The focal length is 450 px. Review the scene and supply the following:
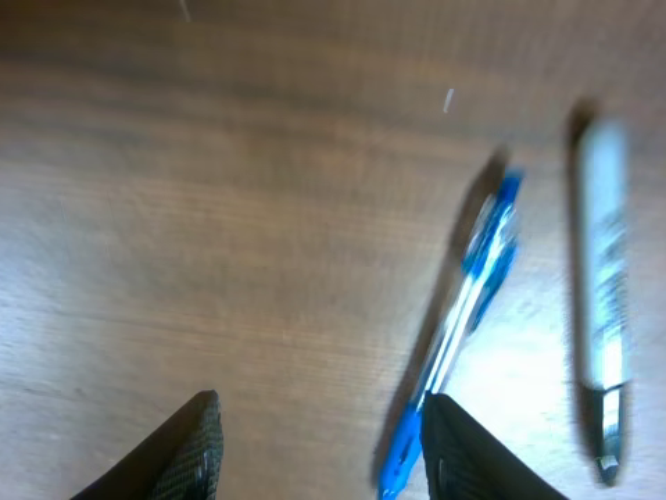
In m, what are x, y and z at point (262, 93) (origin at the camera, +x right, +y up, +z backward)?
(-0.021, 0.046, -0.131)

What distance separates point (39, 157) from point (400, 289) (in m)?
0.125

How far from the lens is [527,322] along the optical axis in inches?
6.11

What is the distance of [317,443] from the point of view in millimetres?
180

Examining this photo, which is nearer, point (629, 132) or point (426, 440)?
point (426, 440)

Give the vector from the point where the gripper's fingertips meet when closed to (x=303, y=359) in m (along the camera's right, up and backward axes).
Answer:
(-0.009, -0.005, -0.070)

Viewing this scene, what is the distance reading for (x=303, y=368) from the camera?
0.167 m

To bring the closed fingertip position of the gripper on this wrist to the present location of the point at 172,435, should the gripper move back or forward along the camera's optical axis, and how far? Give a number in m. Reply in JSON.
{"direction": "back", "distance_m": 0.023}

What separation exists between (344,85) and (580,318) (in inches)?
4.32

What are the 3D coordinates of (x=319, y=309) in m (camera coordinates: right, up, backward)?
(-0.005, -0.021, -0.157)

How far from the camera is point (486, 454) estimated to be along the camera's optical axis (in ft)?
0.219

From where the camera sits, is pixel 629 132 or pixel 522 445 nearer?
pixel 629 132

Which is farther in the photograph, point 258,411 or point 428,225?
point 258,411

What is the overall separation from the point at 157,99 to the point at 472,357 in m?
0.135

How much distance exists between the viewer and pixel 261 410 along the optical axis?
17.5cm

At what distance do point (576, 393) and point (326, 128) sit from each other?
0.428 feet

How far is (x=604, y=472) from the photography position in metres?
0.170

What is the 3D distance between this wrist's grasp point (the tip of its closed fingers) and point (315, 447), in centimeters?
9.8

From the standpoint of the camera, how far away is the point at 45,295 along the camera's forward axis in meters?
0.161

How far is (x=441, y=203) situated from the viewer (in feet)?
0.463

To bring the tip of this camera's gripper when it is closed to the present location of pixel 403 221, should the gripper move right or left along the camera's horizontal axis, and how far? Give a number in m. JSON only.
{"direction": "right", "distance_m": 0.024}

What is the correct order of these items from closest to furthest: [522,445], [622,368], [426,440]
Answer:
1. [426,440]
2. [622,368]
3. [522,445]

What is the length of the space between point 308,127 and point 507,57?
5.9cm

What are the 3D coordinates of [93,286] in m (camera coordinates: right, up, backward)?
(-0.086, -0.013, -0.158)

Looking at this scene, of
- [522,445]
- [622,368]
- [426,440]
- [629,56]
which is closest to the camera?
[426,440]

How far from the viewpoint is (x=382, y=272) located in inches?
5.94

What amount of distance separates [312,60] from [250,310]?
0.278ft
